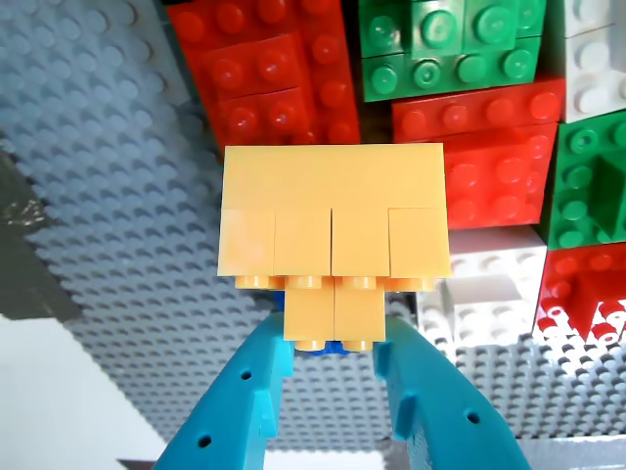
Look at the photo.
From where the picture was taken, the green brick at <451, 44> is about 5.2 centimeters away.
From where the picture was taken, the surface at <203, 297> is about 13.1 centimeters away.
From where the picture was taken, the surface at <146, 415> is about 18.8 centimeters away.
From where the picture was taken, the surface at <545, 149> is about 6.7 centimeters away.
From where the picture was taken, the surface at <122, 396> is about 18.1 centimeters away.
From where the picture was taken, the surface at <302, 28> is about 6.0 centimeters away.
